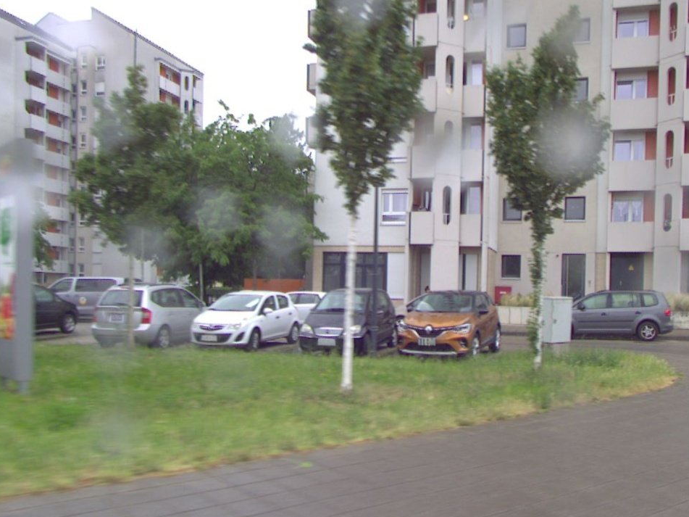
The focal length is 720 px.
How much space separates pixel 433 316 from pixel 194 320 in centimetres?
608

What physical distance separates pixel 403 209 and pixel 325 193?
142 inches

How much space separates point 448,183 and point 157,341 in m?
15.9

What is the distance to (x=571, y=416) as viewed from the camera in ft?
27.0

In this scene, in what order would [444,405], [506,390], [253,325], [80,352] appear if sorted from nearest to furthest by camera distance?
[444,405] → [506,390] → [80,352] → [253,325]

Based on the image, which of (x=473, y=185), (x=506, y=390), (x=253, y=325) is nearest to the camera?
(x=506, y=390)

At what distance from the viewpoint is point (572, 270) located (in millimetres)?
33325

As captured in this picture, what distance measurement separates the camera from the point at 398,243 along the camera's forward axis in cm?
3126

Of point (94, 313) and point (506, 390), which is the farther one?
point (94, 313)

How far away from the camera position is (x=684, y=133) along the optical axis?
3054 cm

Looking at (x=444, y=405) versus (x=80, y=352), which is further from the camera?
(x=80, y=352)

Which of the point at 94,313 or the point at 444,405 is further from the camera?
the point at 94,313

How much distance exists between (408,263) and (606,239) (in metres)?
9.84

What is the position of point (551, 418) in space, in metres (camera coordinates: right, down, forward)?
(2.35, 1.74, 8.03)

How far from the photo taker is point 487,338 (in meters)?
16.8

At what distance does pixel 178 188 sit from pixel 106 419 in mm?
26167

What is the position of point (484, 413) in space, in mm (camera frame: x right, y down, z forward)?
(1585, 1687, 8046)

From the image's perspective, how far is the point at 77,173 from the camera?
16.1 metres

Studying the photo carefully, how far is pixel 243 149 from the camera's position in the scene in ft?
99.3

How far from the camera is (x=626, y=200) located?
32.9 metres

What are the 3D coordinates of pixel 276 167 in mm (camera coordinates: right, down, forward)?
(-3314, -4210, 35274)

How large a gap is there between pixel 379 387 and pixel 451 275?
20.6m

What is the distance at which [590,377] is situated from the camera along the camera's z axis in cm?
1021
